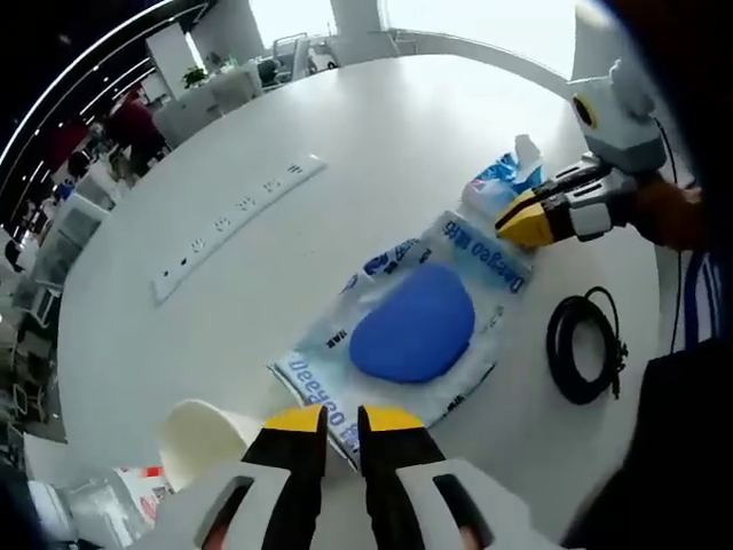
The white power strip at [235, 212] from the white table at [378, 126], distance?

approx. 10.9 inches

Pixel [552, 293] from pixel [439, 171], distance?

approx. 8.1 inches

Pixel [165, 191] from pixel [369, 424], distance?

approx. 27.1 inches

Pixel [184, 259] from pixel [345, 138], distance?

approx. 12.8 inches

Judge whether the white table at [378, 126] lies more than 8 inches away from the camera. (Y/N)

Y

Identify the one closer to the camera: pixel [165, 191] or pixel [345, 138].

pixel [345, 138]

Please tell me the depth of pixel [184, 259] as seen from the camera.

approx. 12.1 inches

